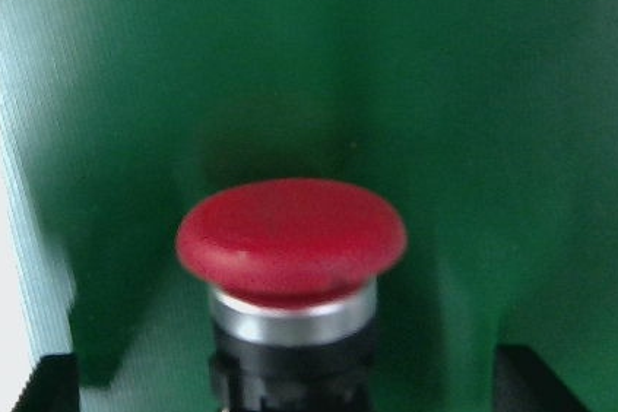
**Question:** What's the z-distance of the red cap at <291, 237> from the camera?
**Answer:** It's roughly 116 mm from the lens.

